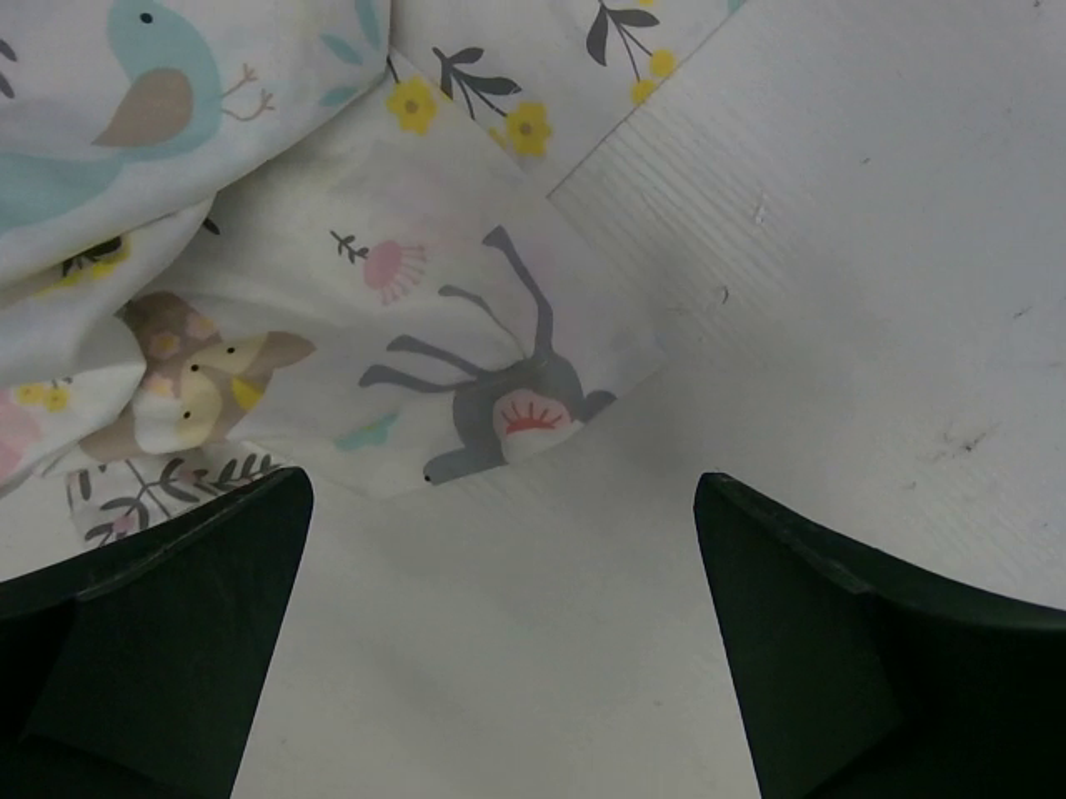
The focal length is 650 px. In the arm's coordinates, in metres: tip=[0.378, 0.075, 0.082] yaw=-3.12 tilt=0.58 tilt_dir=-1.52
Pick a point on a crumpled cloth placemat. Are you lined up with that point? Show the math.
Crumpled cloth placemat: at (250, 217)
Where the gripper would land: (514, 400)
Error right in the picture ≈ -0.082 m
Error up in the picture ≈ 0.058 m
Picture right, in the arm's axes = (cos(yaw), sin(yaw)) = (cos(-3.12), sin(-3.12)) = (-1.000, -0.022)
Picture up, in the arm's axes = (-sin(yaw), cos(yaw)) = (0.022, -1.000)
Move = error right · picture right + error up · picture up = -0.082 · (-1.000, -0.022) + 0.058 · (0.022, -1.000) = (0.083, -0.056) m
New position = tip + move = (0.378, 0.075) + (0.083, -0.056) = (0.461, 0.019) m
Length of the move = √(0.083² + (-0.056)²) = 0.100 m
Lined up (within 0.02 m)? 0.100 ≥ 0.02, so no
